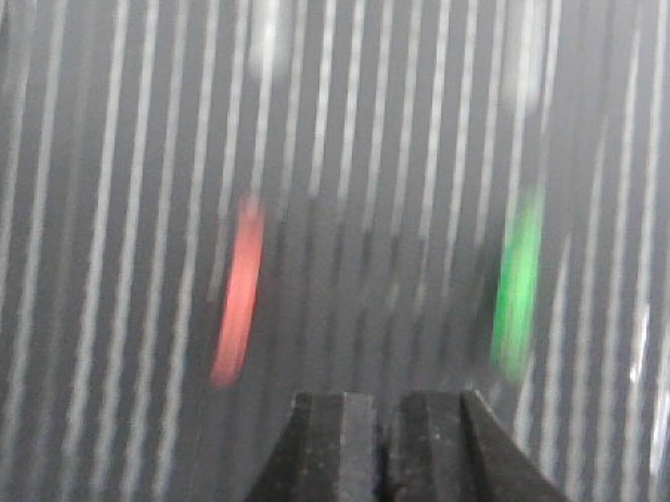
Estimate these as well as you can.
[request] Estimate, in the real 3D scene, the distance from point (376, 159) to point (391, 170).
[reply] 1.0 cm
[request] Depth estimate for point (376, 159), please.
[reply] 42.1 cm
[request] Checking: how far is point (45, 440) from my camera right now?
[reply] 41.4 cm
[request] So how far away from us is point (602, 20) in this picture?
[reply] 43.1 cm
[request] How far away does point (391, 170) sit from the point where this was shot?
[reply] 42.1 cm
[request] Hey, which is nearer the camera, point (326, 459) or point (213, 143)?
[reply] point (326, 459)
